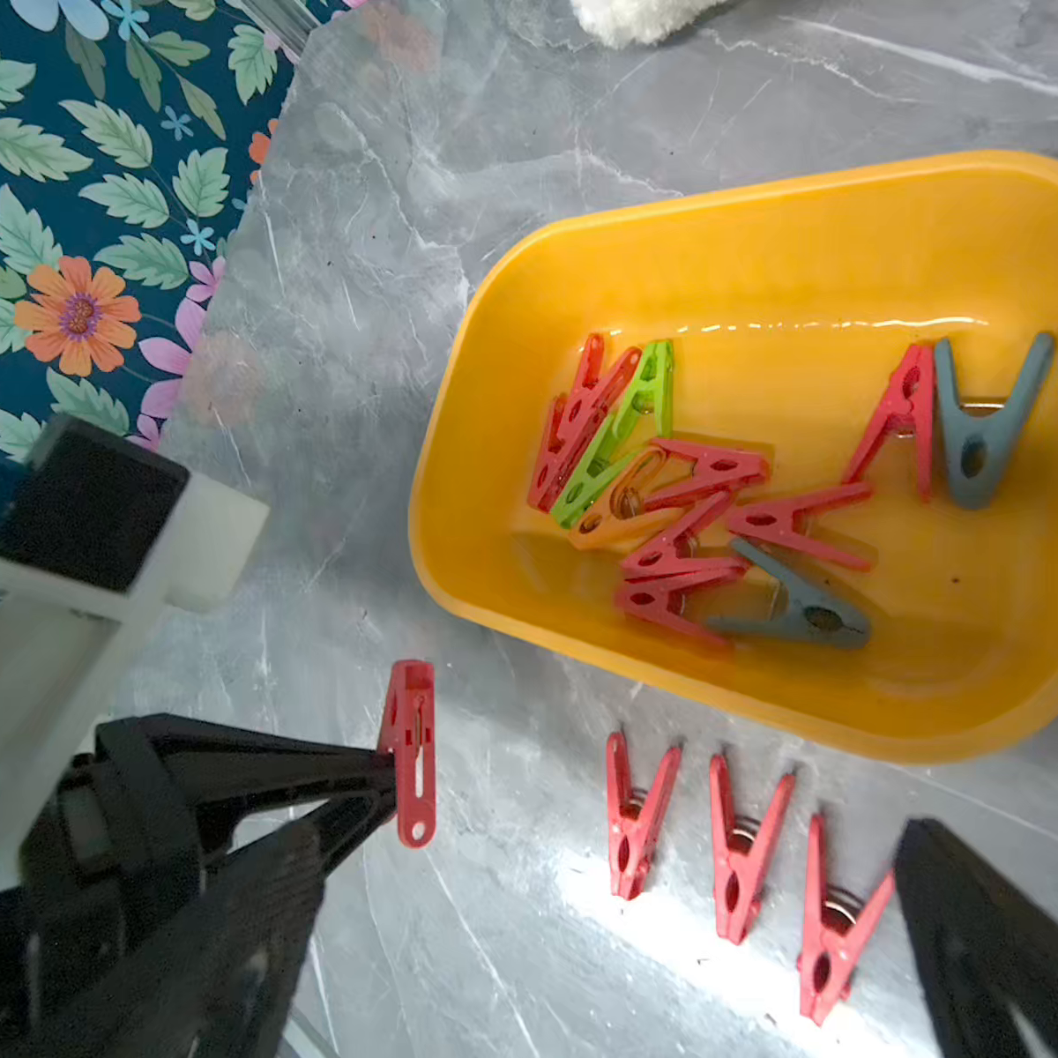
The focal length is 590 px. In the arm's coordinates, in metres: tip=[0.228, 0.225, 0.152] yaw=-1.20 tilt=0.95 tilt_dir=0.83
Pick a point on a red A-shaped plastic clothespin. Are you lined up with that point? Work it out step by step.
Red A-shaped plastic clothespin: at (834, 935)
Where the gripper would land if it went straight down: (804, 799)
Offset right in the picture ~ 0.007 m
Offset up in the picture ~ -0.036 m
Picture right, in the arm's axes = (cos(yaw), sin(yaw)) = (cos(-1.20), sin(-1.20)) = (0.362, -0.932)
Picture up, in the arm's axes = (-sin(yaw), cos(yaw)) = (0.932, 0.362)
Move = offset right * picture right + offset up * picture up = 0.007 * (0.362, -0.932) + (-0.036) * (0.932, 0.362) = (-0.031, -0.020) m
Target = tip + move = (0.228, 0.225) + (-0.031, -0.020) = (0.197, 0.205) m
Distance to move = sqrt((-0.031)**2 + (-0.020)**2) = 0.037 m
Lined up (within 0.02 m)? 0.037 >= 0.02, so no
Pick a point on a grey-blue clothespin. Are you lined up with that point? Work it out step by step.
Grey-blue clothespin: at (981, 438)
Where the gripper would land if it went straight down: (804, 799)
Offset right in the picture ~ 0.073 m
Offset up in the picture ~ 0.108 m
Picture right, in the arm's axes = (cos(yaw), sin(yaw)) = (cos(-1.20), sin(-1.20)) = (0.362, -0.932)
Picture up, in the arm's axes = (-sin(yaw), cos(yaw)) = (0.932, 0.362)
Move = offset right * picture right + offset up * picture up = 0.073 * (0.362, -0.932) + 0.108 * (0.932, 0.362) = (0.127, -0.029) m
Target = tip + move = (0.228, 0.225) + (0.127, -0.029) = (0.355, 0.196) m
Distance to move = sqrt(0.127**2 + (-0.029)**2) = 0.130 m
Lined up (within 0.02 m)? 0.130 >= 0.02, so no
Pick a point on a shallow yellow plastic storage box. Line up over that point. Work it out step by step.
Shallow yellow plastic storage box: at (793, 280)
Where the gripper would land if it went straight down: (804, 799)
Offset right in the picture ~ 0.023 m
Offset up in the picture ~ 0.178 m
Picture right, in the arm's axes = (cos(yaw), sin(yaw)) = (cos(-1.20), sin(-1.20)) = (0.362, -0.932)
Picture up, in the arm's axes = (-sin(yaw), cos(yaw)) = (0.932, 0.362)
Move = offset right * picture right + offset up * picture up = 0.023 * (0.362, -0.932) + 0.178 * (0.932, 0.362) = (0.174, 0.043) m
Target = tip + move = (0.228, 0.225) + (0.174, 0.043) = (0.402, 0.268) m
Distance to move = sqrt(0.174**2 + 0.043**2) = 0.179 m
Lined up to begin with (within 0.02 m)? 0.179 >= 0.02, so no
